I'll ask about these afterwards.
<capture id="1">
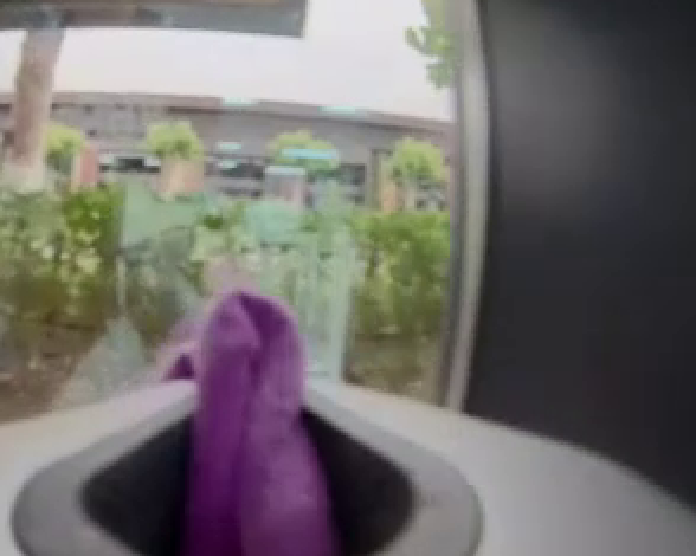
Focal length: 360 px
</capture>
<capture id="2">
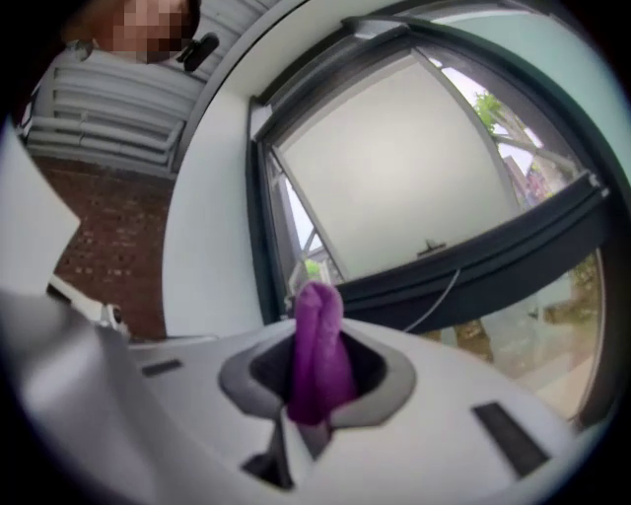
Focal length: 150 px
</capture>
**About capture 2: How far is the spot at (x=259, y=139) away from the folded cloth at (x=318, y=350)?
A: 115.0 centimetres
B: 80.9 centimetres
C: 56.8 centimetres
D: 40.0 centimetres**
B

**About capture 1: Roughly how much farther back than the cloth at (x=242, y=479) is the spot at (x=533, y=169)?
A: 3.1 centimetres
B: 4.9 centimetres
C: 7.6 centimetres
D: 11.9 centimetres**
B

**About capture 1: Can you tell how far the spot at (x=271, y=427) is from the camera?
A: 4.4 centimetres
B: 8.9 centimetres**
B

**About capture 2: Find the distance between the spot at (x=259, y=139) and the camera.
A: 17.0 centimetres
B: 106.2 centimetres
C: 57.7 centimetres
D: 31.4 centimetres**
C

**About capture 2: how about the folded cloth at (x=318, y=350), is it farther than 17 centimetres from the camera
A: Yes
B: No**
B

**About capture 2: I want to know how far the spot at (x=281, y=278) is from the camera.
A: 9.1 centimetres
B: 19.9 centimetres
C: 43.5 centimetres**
C

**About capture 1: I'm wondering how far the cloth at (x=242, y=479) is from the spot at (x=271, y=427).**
1.5 centimetres.

